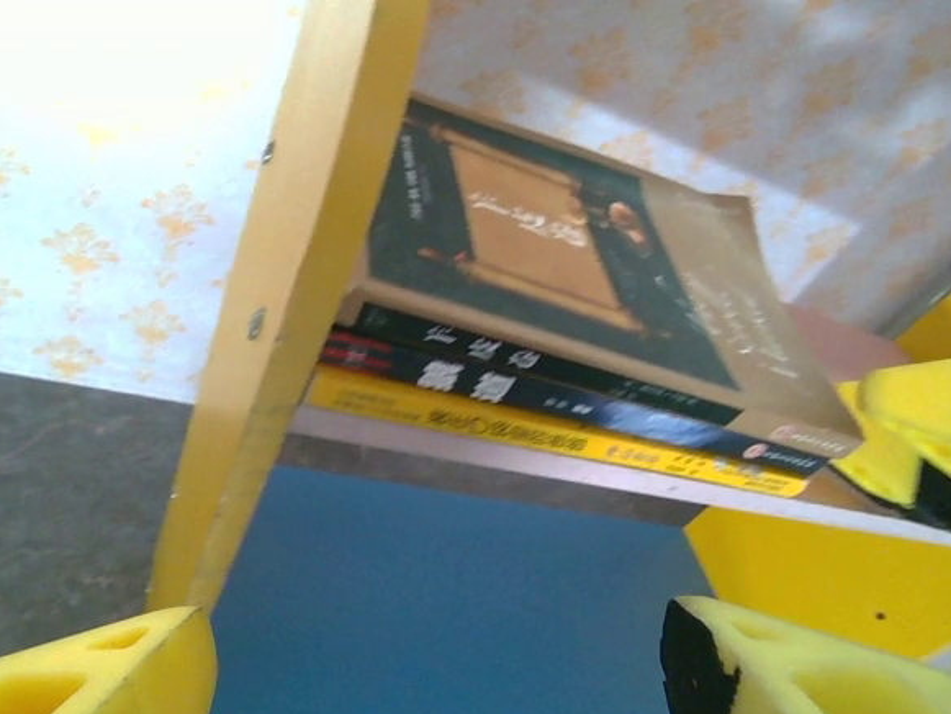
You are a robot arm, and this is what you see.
Straight-line range from the fingertips to the dark book at pixel (544,385): 12 cm.
The yellow book at pixel (576,439) lies roughly 13 cm from the fingertips.
